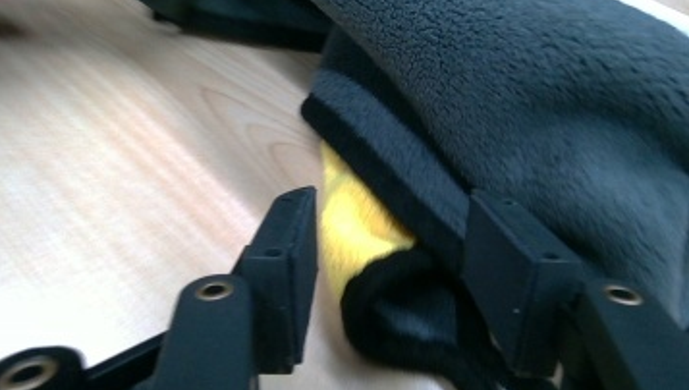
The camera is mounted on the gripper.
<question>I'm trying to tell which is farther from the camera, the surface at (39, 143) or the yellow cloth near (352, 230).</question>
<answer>The surface at (39, 143).</answer>
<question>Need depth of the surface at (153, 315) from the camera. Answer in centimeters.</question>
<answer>13.4 centimeters.</answer>
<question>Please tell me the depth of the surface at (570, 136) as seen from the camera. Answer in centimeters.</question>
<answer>12.5 centimeters.</answer>
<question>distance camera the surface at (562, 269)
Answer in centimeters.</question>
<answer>7.0 centimeters.</answer>
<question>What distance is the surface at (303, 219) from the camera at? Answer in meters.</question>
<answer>0.090 meters.</answer>
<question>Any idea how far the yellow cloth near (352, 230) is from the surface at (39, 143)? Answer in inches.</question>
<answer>5.2 inches.</answer>
